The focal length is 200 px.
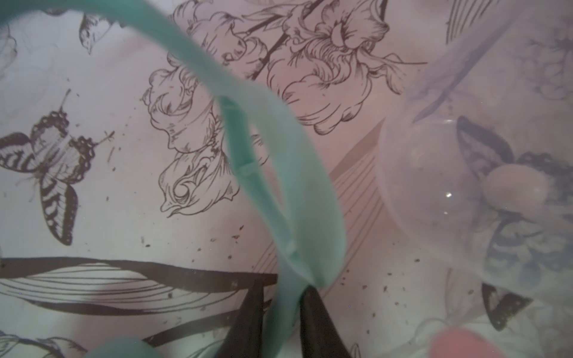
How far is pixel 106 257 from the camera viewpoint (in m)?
0.115

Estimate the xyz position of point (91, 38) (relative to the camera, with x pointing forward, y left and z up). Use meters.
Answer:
(0.143, 0.135, 0.091)

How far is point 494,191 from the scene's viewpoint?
95 mm

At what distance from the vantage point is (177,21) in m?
0.136

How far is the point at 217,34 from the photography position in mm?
130

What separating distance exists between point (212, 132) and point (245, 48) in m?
0.054

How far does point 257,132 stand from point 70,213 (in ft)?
0.405

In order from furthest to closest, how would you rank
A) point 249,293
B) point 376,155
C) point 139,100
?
point 139,100 → point 376,155 → point 249,293

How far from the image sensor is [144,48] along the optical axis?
0.135 metres

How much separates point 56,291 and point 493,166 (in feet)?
0.792

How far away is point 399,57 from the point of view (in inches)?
4.44

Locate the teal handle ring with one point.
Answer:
(309, 191)

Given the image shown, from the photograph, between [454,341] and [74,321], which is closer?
[454,341]

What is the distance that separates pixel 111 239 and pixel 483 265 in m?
0.193

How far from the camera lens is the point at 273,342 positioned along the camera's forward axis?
0.318ft

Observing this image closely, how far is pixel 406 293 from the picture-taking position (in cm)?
9.4

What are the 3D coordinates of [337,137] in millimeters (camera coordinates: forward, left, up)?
(110, -31, 20)
